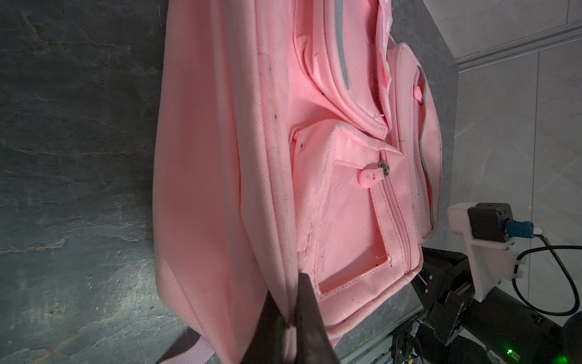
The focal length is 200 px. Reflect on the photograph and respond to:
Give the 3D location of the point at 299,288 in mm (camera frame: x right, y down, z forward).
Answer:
(4, 42, 80)

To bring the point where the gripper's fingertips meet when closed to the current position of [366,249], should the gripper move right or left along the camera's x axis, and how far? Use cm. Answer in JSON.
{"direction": "right", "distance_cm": 7.8}

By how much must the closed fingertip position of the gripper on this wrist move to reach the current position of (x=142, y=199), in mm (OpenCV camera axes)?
(-115, -32, 64)

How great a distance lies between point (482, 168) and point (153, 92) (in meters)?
0.909

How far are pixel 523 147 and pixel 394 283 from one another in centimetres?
73.9

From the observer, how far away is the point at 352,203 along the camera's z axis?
0.639ft

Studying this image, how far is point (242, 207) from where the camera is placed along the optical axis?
0.081 m

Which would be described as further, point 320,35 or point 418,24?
point 418,24

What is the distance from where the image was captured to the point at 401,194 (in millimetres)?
224

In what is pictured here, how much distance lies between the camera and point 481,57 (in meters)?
0.687

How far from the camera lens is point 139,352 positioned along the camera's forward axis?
16.0cm

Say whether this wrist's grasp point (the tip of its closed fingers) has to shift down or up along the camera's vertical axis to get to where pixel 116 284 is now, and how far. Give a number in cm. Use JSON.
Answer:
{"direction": "down", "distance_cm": 2.6}

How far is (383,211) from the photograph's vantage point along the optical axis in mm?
216

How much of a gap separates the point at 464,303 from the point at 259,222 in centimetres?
25.5

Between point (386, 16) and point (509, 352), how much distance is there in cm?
33.4

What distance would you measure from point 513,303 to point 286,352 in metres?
0.274

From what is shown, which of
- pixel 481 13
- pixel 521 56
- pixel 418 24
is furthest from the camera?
pixel 521 56

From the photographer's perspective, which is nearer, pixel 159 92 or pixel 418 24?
pixel 159 92

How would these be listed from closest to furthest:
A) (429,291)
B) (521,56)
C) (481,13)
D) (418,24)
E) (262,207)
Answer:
(262,207) < (429,291) < (418,24) < (481,13) < (521,56)

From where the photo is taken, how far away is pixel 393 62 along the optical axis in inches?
9.05

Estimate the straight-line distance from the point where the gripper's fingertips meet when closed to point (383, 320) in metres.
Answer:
0.430

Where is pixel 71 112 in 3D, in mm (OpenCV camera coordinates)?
(-144, -36, 133)

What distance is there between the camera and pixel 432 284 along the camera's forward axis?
240mm

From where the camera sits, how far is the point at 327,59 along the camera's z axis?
0.140m

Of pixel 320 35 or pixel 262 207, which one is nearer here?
pixel 262 207

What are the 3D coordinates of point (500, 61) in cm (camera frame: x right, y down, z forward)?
(69.8, -34.5, 67.2)

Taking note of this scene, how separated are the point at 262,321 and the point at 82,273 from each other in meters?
0.152
